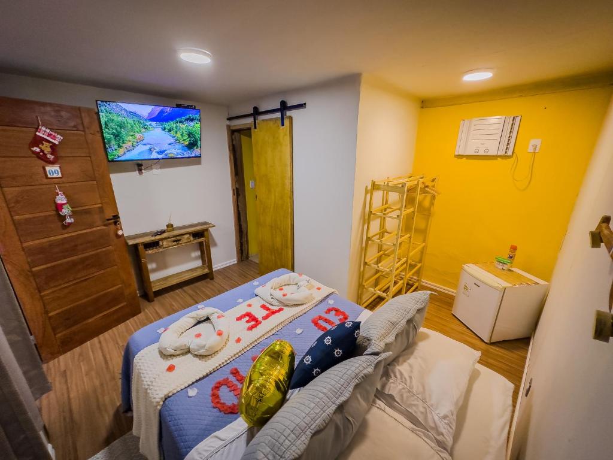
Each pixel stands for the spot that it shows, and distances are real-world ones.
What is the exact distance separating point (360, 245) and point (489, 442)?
1.73m

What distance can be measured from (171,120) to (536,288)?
4.08 m

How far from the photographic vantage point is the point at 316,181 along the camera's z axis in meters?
2.55

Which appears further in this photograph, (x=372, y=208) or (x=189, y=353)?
(x=372, y=208)

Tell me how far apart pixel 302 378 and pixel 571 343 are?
1.07m

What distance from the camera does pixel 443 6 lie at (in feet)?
3.44

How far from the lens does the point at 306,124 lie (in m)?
2.46

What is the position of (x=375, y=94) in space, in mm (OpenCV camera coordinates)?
(635, -1256, 2188)

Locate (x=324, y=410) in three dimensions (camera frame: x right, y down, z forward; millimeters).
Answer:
(64, 632, 826)

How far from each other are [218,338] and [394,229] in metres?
2.41

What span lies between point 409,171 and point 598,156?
1611 mm

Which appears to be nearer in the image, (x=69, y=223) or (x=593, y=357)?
(x=593, y=357)

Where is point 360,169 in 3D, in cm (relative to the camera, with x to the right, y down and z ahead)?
(51, -58, 227)

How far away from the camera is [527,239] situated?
96.9 inches

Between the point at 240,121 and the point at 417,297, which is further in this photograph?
the point at 240,121

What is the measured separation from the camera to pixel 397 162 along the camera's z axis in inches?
109

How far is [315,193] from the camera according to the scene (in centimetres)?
259

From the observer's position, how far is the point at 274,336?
1517mm

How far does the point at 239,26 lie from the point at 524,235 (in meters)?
3.12

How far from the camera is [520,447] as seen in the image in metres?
1.15

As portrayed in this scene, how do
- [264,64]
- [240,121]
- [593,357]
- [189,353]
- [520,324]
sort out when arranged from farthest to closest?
[240,121] → [520,324] → [264,64] → [189,353] → [593,357]

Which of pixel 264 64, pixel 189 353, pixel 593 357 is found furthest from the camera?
pixel 264 64

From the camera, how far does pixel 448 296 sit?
120 inches
